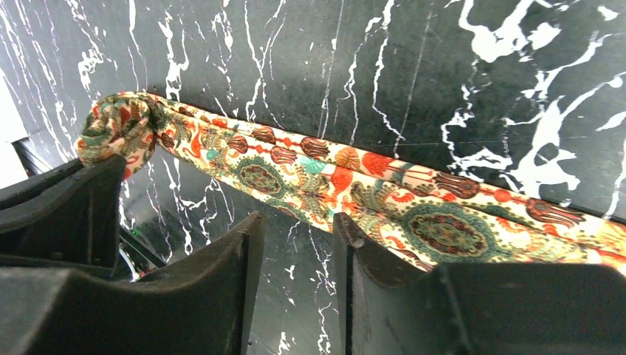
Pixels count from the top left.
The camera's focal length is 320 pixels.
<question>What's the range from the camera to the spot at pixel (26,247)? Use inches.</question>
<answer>It's about 6.2 in away.</answer>
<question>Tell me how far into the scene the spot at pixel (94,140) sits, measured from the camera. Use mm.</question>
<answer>It's 205 mm away.</answer>
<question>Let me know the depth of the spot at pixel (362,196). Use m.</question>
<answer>That's 0.160 m.</answer>
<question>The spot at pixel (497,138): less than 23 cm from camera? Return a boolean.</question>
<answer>True</answer>
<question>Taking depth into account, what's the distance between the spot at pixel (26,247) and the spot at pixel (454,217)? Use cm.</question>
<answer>Around 20.5 cm.</answer>
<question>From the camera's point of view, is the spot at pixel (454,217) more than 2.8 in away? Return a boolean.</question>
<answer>True</answer>
